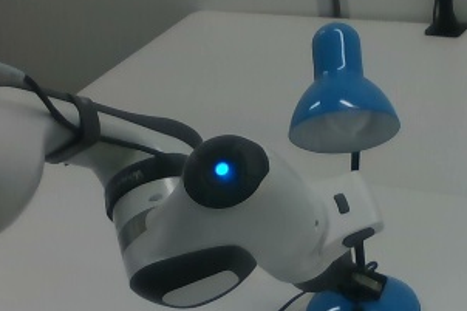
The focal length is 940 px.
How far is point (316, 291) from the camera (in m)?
0.948
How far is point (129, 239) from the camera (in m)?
0.819
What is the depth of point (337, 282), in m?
0.945
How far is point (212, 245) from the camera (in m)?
0.796
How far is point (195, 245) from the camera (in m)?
0.793
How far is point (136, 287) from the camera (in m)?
0.823
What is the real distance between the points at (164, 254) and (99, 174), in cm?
11.5
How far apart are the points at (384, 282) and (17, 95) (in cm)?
42.7
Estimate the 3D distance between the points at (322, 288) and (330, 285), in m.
0.008
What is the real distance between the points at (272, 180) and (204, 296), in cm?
13.5
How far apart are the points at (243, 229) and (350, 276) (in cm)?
20.4
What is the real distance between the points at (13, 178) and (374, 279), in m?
0.443
